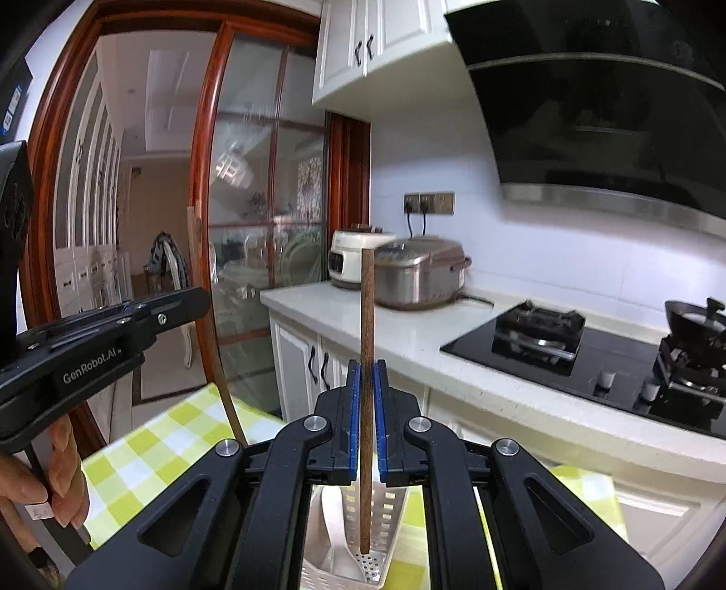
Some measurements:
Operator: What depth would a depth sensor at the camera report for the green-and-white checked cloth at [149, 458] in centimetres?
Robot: 30 cm
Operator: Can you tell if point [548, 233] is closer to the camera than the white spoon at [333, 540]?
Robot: nope
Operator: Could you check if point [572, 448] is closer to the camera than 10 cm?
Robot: nope
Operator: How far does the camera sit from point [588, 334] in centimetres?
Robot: 59 cm
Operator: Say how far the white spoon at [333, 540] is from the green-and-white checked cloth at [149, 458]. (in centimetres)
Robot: 36 cm
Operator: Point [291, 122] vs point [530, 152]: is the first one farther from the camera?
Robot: yep
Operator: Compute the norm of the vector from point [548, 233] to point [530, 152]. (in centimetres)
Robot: 28 cm
